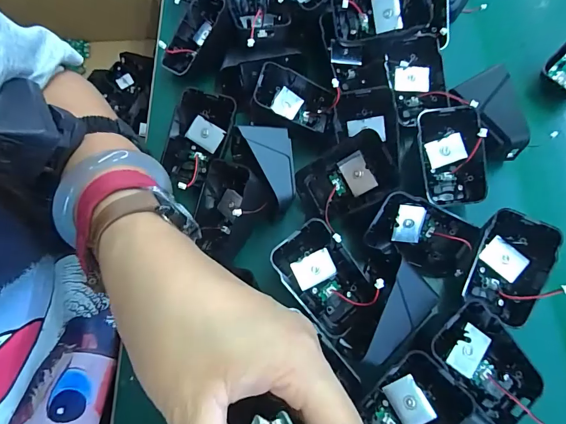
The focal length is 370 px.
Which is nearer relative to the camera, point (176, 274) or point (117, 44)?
point (176, 274)

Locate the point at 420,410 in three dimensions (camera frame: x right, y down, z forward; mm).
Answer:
(80, 115, 212)

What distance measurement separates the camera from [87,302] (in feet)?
0.79

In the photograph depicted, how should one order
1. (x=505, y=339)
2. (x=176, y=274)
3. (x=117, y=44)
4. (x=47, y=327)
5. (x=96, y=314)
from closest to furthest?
(x=176, y=274)
(x=47, y=327)
(x=505, y=339)
(x=96, y=314)
(x=117, y=44)

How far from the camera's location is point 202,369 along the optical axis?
13.5cm

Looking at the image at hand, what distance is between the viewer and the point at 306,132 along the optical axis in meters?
0.27

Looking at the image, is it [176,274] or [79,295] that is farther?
[79,295]

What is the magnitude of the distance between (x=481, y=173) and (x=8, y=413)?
0.31 meters

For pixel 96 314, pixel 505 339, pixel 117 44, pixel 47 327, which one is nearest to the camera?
pixel 47 327

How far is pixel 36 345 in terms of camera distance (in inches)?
7.28

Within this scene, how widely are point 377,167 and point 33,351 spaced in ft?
0.72

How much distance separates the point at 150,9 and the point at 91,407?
0.69 metres

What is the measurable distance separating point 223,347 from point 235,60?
218 millimetres

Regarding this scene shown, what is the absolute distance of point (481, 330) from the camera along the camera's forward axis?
22.5 cm

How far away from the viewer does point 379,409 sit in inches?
8.77

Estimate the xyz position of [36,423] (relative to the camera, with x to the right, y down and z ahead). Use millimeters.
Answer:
(-138, 119, 206)

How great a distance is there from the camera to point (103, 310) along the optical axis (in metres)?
0.25

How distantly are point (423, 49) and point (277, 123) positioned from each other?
0.439 ft

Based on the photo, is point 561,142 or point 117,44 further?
point 117,44

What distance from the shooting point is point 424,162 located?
272mm

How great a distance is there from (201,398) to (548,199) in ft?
1.00

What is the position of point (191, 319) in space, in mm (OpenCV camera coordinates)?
(-35, 41, 141)

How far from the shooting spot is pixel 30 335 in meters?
0.18
